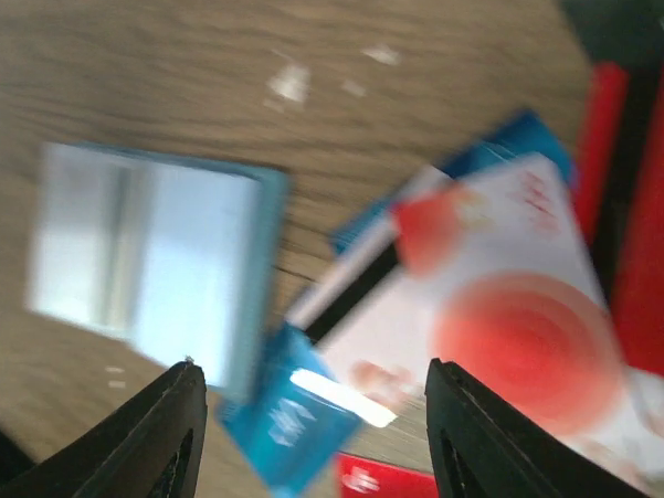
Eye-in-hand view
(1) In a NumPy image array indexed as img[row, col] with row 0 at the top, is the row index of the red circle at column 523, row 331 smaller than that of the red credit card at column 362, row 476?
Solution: yes
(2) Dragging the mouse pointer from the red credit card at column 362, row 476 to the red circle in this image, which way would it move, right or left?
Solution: right
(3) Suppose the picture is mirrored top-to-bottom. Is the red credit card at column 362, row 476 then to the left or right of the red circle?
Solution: left
